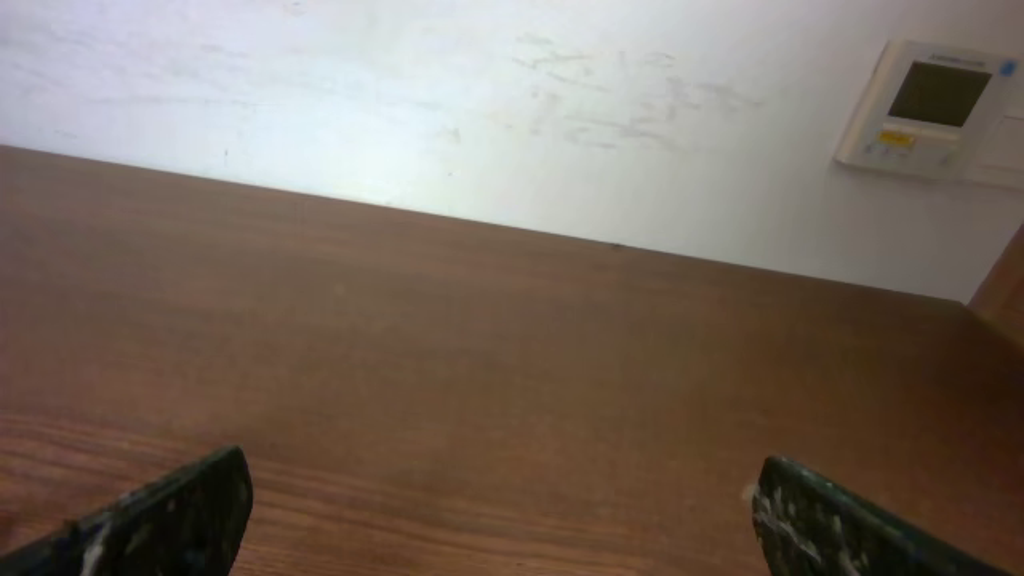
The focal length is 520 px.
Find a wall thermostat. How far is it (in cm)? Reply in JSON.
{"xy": [933, 101], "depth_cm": 52.3}
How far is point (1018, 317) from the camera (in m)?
0.581
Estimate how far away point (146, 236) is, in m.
0.479
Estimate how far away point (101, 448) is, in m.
0.281
